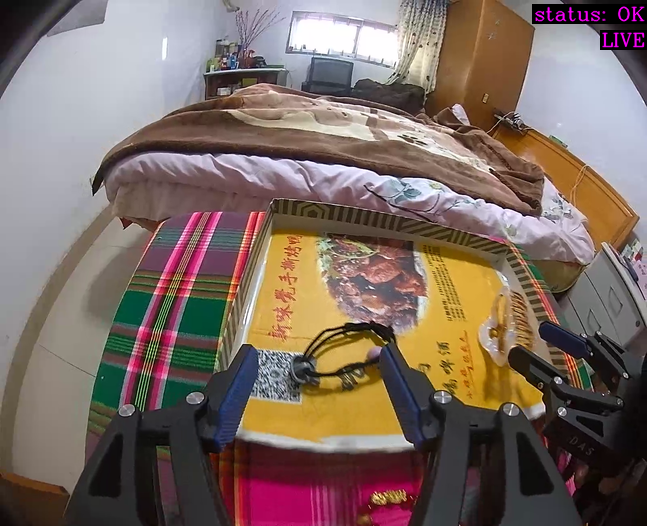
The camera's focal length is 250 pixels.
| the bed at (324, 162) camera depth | 0.55 m. |
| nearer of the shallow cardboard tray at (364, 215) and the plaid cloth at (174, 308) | The plaid cloth. |
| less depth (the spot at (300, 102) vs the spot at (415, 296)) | The spot at (415, 296). |
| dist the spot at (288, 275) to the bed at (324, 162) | 0.43 m. |
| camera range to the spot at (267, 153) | 0.52 m. |
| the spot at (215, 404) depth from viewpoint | 0.07 m. |
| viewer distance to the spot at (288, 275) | 0.23 m. |
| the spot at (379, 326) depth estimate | 0.20 m. |
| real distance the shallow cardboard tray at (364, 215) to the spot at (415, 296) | 0.11 m. |
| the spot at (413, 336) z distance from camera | 0.20 m. |
